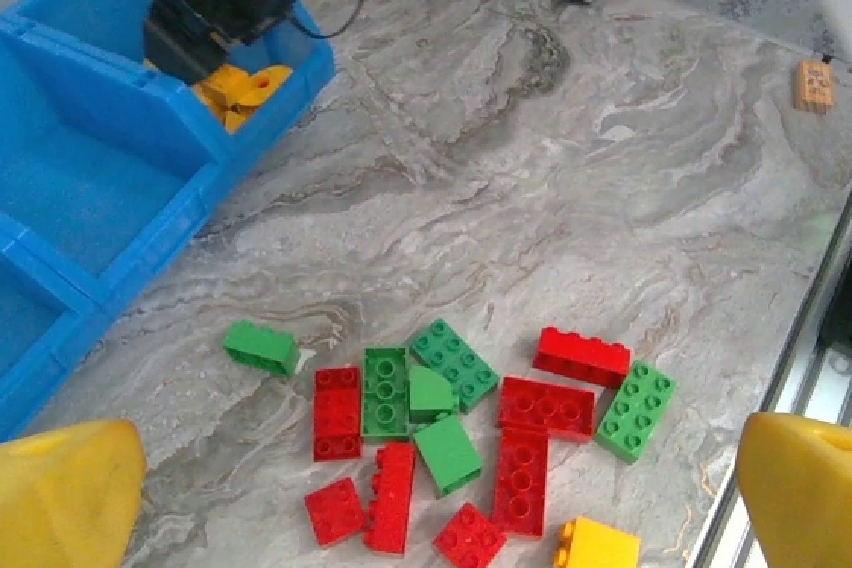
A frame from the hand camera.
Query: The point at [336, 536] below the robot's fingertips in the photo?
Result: Yes.
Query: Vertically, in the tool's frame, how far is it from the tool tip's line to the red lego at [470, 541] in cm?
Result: Down by 24.0 cm.
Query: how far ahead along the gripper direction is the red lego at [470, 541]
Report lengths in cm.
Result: 16.2 cm.
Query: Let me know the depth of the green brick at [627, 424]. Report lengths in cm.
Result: 40.2 cm.
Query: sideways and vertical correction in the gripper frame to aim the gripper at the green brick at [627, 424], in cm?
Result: Right by 13.1 cm; down by 22.2 cm.
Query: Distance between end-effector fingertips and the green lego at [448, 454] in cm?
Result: 30.8 cm.
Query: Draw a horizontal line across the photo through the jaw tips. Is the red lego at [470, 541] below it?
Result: Yes.
